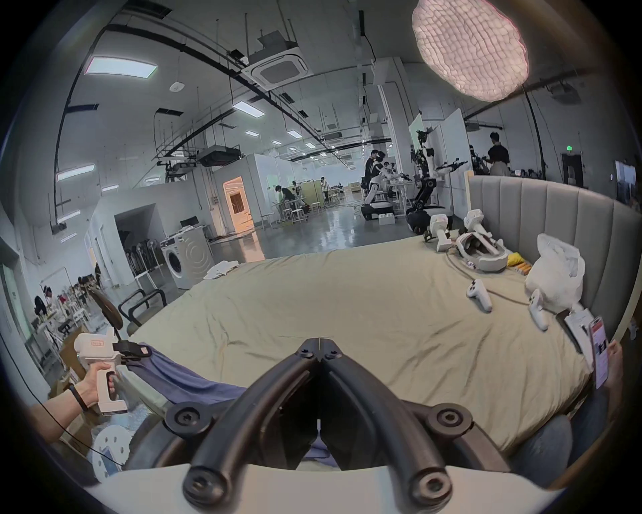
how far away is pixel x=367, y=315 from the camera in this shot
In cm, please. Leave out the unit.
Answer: 55.9
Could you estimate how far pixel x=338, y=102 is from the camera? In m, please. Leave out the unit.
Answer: 6.098
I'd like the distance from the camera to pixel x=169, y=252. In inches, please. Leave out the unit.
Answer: 89.1
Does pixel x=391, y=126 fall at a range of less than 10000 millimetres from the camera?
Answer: yes
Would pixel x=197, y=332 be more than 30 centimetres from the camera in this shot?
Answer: yes
